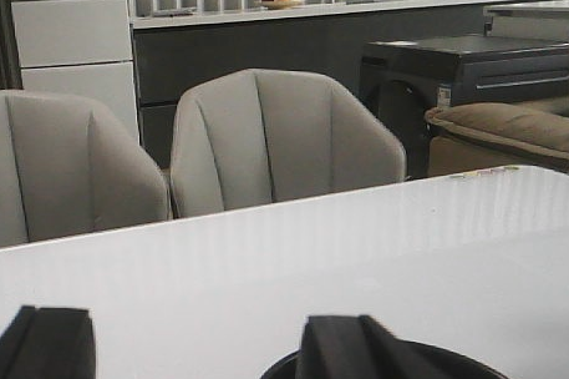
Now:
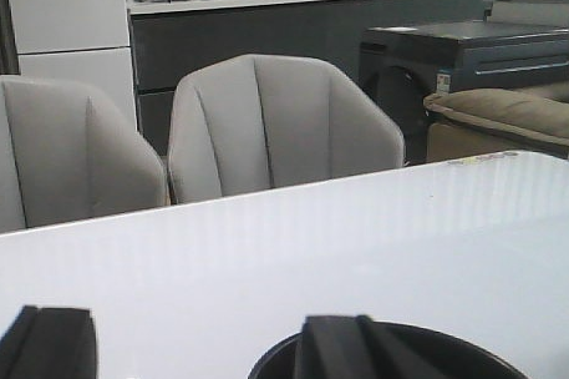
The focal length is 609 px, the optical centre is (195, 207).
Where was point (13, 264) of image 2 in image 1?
[14, 278]
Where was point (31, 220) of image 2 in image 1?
[34, 233]
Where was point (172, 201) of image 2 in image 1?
[174, 215]
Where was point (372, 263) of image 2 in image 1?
[375, 277]
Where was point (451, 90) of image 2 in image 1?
[452, 104]
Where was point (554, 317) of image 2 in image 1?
[558, 332]
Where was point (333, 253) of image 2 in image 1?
[335, 267]
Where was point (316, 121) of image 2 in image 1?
[318, 135]
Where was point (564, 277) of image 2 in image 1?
[567, 292]
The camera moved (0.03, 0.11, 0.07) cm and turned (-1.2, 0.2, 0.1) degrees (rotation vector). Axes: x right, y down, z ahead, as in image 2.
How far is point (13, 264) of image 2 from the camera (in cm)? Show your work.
Same point in image 1: (14, 278)
Lens distortion: small
With the camera's turn undone = (14, 278) rotated by (1.2, -0.2, -0.1) degrees = (12, 265)
Disparity in x = 12 - 13 = -1 px, too small to triangulate
Depth ≈ 75.7 cm
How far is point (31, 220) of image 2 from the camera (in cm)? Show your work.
Same point in image 1: (34, 233)
Lens distortion: small
With the camera's turn undone = (34, 233) rotated by (1.2, -0.2, -0.1) degrees = (32, 221)
Disparity in x = 32 - 31 = 1 px, too small to triangulate
Depth ≈ 113.8 cm
